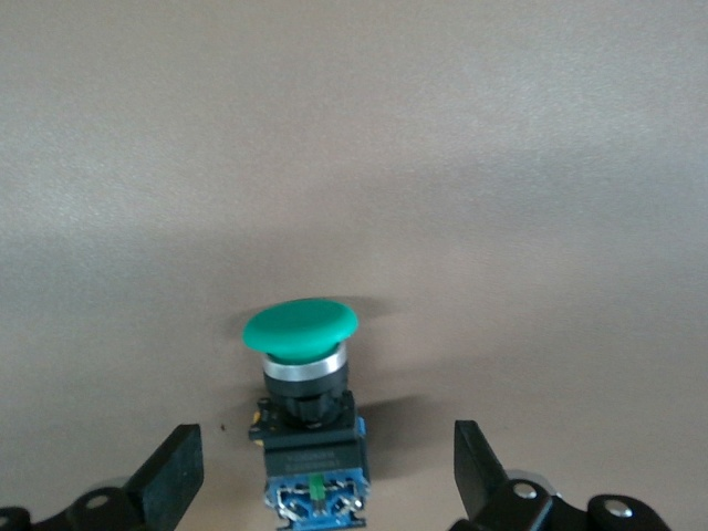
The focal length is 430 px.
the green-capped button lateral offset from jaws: 0.8 cm to the left.
